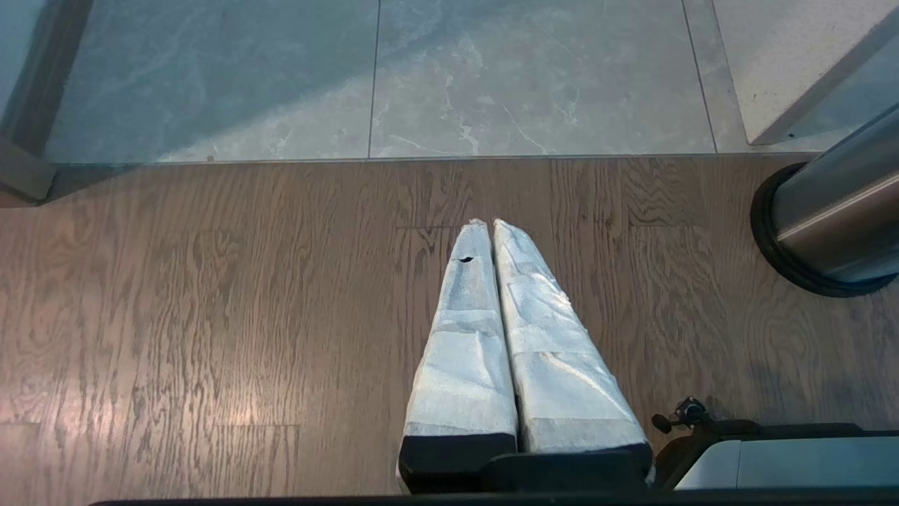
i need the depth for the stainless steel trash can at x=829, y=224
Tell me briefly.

The camera is 63.1 centimeters from the stainless steel trash can at x=829, y=224.

